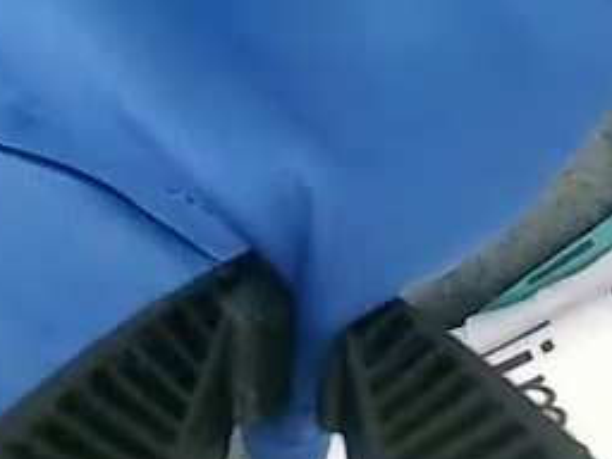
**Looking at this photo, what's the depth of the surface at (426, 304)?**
0.278 metres

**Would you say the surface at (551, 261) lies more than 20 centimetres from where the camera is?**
yes

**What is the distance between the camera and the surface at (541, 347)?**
0.238 metres

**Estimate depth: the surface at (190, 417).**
0.107 metres

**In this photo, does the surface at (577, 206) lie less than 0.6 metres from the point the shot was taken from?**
yes

